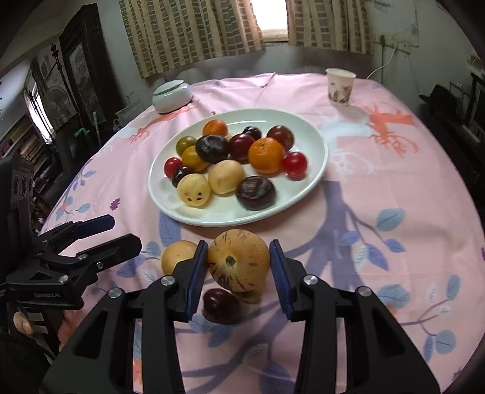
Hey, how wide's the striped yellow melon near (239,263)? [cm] around 4.2 cm
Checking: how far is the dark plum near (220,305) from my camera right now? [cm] around 13.0 cm
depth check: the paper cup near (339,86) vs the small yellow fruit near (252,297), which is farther the paper cup
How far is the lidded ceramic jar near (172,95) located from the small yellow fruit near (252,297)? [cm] around 57.7 cm
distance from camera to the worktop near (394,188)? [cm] around 17.9 cm
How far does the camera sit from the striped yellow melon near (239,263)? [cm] around 10.7 cm
